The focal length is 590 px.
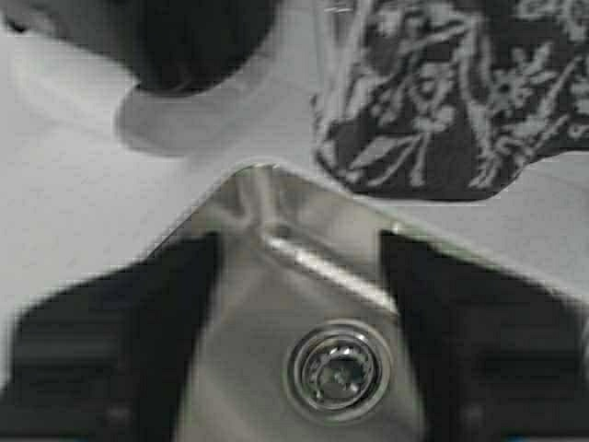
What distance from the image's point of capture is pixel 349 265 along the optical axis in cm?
56.9

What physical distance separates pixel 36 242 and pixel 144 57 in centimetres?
21.7

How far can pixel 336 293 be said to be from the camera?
0.599 metres

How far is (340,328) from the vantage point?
1.944 feet

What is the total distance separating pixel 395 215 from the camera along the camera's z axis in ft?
1.685

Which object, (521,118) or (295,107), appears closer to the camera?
(521,118)

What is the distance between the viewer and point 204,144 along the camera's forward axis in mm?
600

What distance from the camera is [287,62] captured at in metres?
0.587

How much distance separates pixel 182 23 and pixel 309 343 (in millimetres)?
326

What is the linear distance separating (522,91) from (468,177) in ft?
0.175

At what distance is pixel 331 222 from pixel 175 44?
0.204m

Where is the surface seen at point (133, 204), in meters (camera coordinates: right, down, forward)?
(-0.175, -0.003, 0.560)

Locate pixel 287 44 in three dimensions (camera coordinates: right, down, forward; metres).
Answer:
(-0.030, -0.157, 0.570)

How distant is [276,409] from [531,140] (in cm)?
36.5

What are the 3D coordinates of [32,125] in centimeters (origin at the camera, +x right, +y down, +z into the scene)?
(-32.0, -9.2, 66.1)

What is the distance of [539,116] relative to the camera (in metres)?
0.307

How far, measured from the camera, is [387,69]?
0.278 meters

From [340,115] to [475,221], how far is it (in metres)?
0.230

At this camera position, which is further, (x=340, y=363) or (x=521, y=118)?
(x=340, y=363)

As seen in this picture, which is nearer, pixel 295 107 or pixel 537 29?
pixel 537 29

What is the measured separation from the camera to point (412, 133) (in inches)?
12.10
